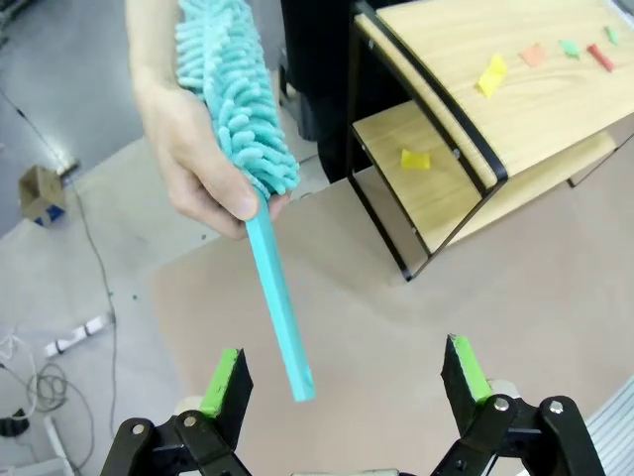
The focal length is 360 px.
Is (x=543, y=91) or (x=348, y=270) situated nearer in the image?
(x=543, y=91)

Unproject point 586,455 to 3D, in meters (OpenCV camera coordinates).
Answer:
(0.068, 0.054, 0.062)

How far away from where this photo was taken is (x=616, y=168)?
59.2 centimetres

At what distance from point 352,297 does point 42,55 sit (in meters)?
3.174

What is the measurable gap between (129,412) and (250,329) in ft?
4.100

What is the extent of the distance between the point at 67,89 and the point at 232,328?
234.9cm

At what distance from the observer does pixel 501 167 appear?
0.697 feet

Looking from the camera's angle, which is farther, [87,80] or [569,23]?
[87,80]

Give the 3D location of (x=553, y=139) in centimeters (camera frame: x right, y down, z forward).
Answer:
(18.4, -8.3, 23.5)

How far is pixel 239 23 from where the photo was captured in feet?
0.859

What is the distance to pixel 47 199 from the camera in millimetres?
1494

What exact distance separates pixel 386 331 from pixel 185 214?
1.258 feet

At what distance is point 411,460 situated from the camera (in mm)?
473

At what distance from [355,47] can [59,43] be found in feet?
10.053

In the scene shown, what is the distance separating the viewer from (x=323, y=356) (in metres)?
0.527

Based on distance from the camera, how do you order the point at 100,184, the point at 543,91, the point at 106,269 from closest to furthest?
1. the point at 543,91
2. the point at 106,269
3. the point at 100,184

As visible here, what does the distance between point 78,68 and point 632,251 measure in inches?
116.18

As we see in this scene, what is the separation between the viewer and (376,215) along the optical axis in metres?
0.582

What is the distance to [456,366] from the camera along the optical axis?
0.393 feet

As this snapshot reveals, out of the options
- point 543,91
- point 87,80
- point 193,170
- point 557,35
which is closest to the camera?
point 193,170

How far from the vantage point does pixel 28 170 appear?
1474mm

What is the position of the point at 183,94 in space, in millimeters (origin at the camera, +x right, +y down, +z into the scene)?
(-98, -106, 229)

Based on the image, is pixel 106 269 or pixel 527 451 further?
pixel 106 269
